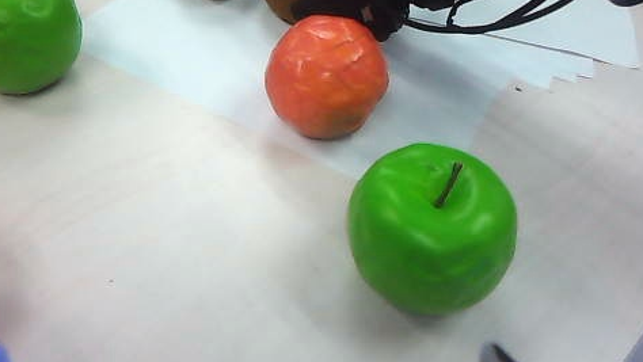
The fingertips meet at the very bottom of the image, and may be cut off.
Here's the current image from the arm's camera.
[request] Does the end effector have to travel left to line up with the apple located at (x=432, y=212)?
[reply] no
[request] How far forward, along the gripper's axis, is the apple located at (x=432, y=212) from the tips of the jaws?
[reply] About 6.2 in, forward only.
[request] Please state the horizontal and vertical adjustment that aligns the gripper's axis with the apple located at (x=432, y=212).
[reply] You'd move 2.7 in right and 3.9 in down.
